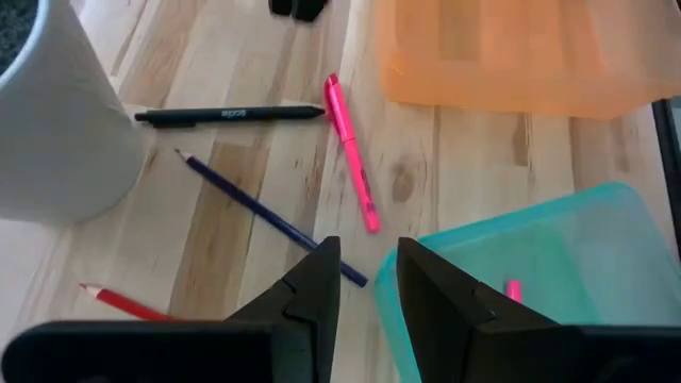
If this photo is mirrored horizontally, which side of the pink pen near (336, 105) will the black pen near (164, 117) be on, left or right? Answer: Right
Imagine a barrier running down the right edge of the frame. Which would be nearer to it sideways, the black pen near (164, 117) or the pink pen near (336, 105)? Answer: The pink pen
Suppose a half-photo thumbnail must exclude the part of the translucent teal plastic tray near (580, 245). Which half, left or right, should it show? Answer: Left
